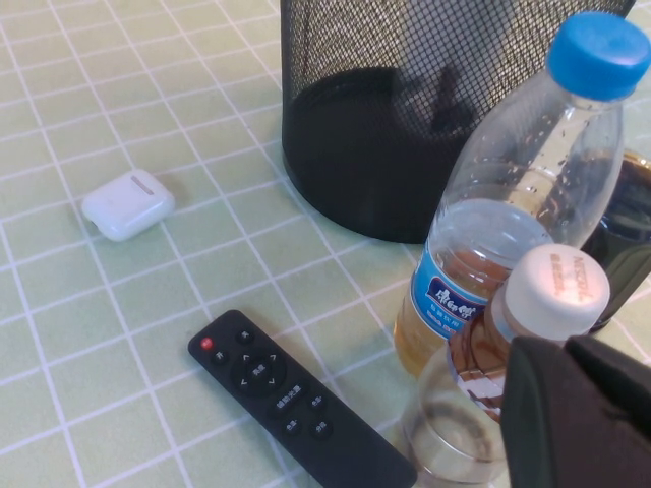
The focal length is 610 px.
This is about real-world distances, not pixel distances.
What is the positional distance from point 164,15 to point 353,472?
452mm

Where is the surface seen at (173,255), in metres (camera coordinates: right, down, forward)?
(-0.099, 0.002, 0.410)

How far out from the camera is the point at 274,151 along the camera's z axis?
0.479 meters

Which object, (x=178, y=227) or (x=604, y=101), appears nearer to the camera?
(x=604, y=101)

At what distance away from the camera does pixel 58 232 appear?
0.413 m

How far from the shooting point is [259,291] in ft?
1.307

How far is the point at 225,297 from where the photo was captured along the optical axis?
1.290 ft

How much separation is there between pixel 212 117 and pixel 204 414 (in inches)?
9.91

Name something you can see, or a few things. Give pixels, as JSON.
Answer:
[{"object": "short bottle", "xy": [505, 344]}]

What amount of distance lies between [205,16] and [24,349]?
360 mm

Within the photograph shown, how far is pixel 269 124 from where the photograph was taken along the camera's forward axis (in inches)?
19.58

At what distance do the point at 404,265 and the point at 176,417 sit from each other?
0.584 ft

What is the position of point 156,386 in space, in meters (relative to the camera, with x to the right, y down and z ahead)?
(-0.095, 0.077, 0.353)

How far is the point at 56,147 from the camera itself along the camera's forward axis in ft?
1.510

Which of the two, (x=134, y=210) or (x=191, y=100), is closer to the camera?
(x=134, y=210)

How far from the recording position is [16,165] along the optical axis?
447 millimetres

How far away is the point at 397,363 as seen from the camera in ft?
1.229

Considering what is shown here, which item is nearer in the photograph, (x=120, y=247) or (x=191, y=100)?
(x=120, y=247)
